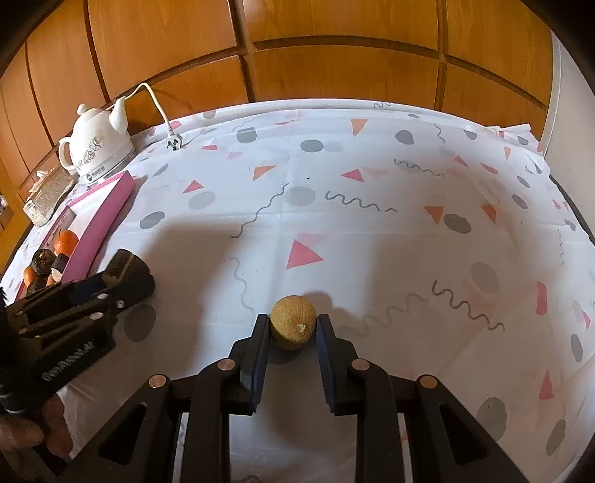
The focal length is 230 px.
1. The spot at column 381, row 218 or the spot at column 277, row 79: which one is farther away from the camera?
The spot at column 277, row 79
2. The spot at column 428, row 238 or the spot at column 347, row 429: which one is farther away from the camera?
The spot at column 428, row 238
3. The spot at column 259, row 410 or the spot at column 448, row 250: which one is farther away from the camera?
The spot at column 448, row 250
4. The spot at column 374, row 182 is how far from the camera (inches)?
9.0 inches
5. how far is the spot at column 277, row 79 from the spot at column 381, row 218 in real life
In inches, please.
14.4 inches
